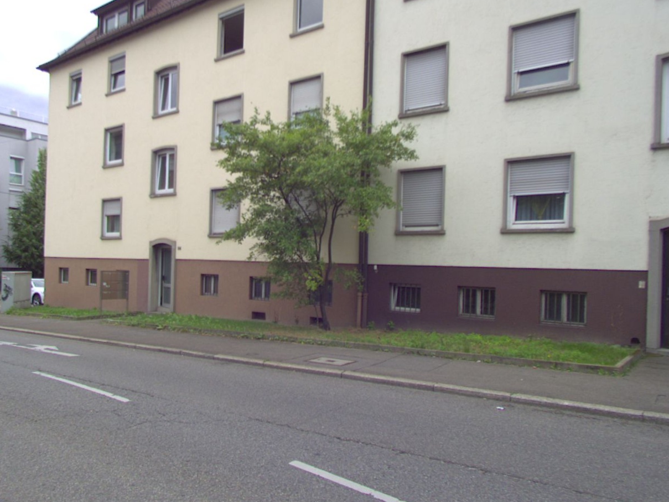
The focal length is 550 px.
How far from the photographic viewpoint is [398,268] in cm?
1445

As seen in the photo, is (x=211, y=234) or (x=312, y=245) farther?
(x=211, y=234)

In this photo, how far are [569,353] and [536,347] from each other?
2.03 feet

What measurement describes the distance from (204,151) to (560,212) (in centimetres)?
1116

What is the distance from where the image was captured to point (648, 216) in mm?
11613

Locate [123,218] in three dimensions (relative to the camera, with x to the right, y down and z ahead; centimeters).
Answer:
(-838, -126, 2099)

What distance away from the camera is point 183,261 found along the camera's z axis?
62.2ft

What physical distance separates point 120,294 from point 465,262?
39.9ft

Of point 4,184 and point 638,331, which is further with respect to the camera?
point 4,184

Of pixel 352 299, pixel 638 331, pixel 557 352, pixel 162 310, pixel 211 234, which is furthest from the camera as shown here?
pixel 162 310

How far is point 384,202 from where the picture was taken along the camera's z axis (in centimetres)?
1219

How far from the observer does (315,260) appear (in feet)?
44.8

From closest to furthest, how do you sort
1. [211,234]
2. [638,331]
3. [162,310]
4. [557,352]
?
[557,352]
[638,331]
[211,234]
[162,310]

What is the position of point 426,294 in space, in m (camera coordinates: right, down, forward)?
(2.20, 1.05, 13.99)

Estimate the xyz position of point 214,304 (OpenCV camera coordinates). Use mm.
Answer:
(-4026, 1730, 18074)

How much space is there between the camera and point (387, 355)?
35.0 feet

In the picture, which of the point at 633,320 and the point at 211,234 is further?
the point at 211,234

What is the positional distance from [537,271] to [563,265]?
51cm

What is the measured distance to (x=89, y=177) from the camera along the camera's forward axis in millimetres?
22439

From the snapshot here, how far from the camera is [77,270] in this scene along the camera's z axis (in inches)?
898

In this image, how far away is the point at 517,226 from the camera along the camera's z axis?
1301 cm

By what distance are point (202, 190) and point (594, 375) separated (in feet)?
43.6

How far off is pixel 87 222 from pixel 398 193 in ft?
47.5
